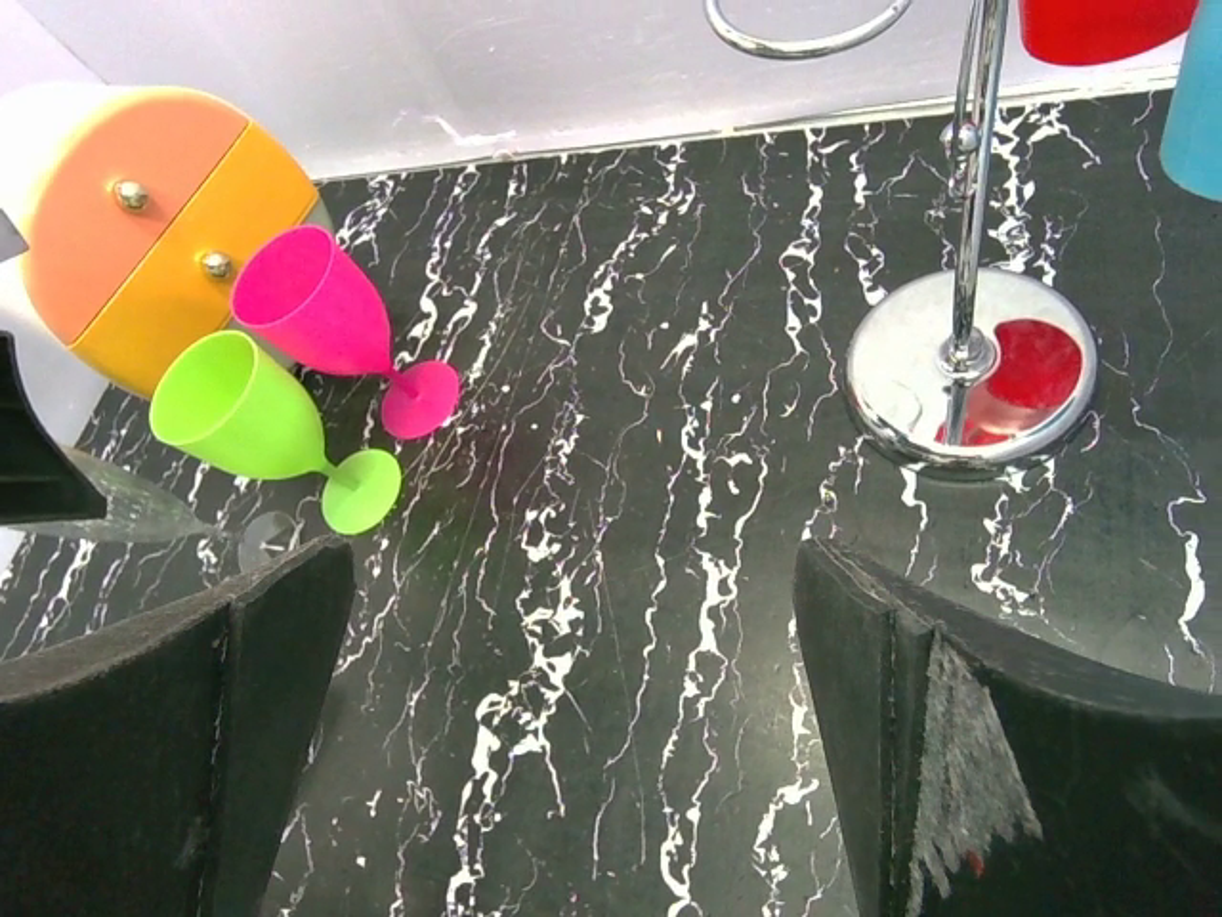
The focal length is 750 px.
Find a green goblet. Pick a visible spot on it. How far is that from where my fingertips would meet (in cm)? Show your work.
Where the fingertips would meet: pixel (571, 550), depth ~ 14.9 cm
Green goblet: pixel (201, 421), depth ~ 49.6 cm
Forward = object depth - fingertip depth = 49.6 - 14.9 = 34.7 cm
Right of the fingertips ~ -26.5 cm
Down from the fingertips ~ -4.6 cm
Distance = sqrt(forward**2 + right**2 + down**2) = sqrt(34.7**2 + (-26.5)**2 + (-4.6)**2) = 43.9 cm
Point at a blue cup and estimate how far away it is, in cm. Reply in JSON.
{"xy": [1194, 123], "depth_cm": 27.4}
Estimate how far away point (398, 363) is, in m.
0.658
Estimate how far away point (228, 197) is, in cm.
57.7
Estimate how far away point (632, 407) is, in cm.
55.1
